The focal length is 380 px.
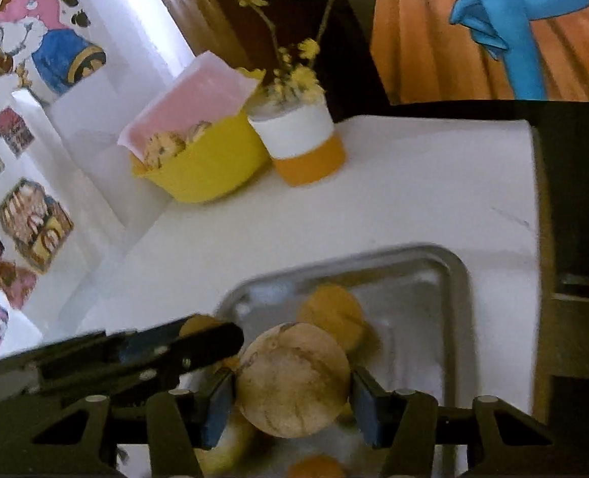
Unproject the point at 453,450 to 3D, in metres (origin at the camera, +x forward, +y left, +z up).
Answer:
(0.154, -0.080, -0.102)

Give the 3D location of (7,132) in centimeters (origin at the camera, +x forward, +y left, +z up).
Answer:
(34.4, 33.8, 14.0)

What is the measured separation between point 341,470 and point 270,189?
337 mm

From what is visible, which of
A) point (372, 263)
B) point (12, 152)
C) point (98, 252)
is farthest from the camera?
point (98, 252)

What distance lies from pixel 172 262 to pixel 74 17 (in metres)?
0.386

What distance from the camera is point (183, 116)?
1.423ft

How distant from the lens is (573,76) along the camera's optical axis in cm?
46.2

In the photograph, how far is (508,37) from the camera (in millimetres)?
480

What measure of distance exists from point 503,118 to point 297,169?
0.450 m

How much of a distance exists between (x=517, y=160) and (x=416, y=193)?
11.1 cm

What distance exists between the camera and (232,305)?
0.315m

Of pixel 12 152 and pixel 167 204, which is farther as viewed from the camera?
pixel 167 204

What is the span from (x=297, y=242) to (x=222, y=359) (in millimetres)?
188

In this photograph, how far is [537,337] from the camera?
19.2 cm

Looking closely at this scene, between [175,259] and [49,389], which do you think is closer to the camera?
[49,389]

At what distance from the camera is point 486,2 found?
457mm

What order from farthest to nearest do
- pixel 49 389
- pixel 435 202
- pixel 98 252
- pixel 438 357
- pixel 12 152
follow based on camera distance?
pixel 98 252 > pixel 12 152 > pixel 435 202 > pixel 438 357 > pixel 49 389

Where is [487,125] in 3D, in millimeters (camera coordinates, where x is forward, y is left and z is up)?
(377, -216, 135)

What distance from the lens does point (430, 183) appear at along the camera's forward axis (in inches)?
13.44

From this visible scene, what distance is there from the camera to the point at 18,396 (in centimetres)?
11.7

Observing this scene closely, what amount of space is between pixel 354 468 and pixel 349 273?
14.1 cm

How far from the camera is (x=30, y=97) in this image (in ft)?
1.193

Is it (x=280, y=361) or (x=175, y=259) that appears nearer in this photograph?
(x=280, y=361)
